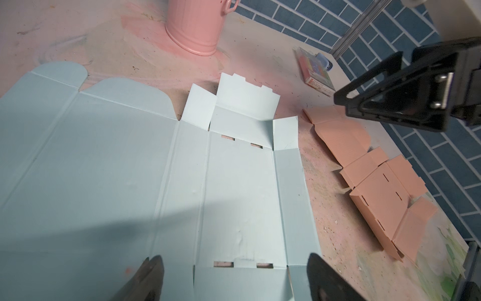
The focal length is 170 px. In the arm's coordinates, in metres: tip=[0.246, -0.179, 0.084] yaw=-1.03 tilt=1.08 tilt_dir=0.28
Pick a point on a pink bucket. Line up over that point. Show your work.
Pink bucket: at (196, 18)
Going straight down, the gripper lands at: (194, 268)
Offset right in the picture ~ -0.048 m
Offset up in the picture ~ 0.303 m
Picture right, in the arm's axes = (cos(yaw), sin(yaw)) = (cos(-1.03), sin(-1.03)) = (0.515, -0.857)
Picture up, in the arm's axes = (-sin(yaw), cos(yaw)) = (0.857, 0.515)
Move = offset right * picture right + offset up * picture up = -0.048 * (0.515, -0.857) + 0.303 * (0.857, 0.515) = (0.235, 0.197) m
Goal = tip + move = (0.246, -0.179) + (0.235, 0.197) = (0.481, 0.018) m
Length of the move = sqrt(0.235**2 + 0.197**2) = 0.307 m
Already lined up (within 0.02 m)? 0.307 >= 0.02, so no
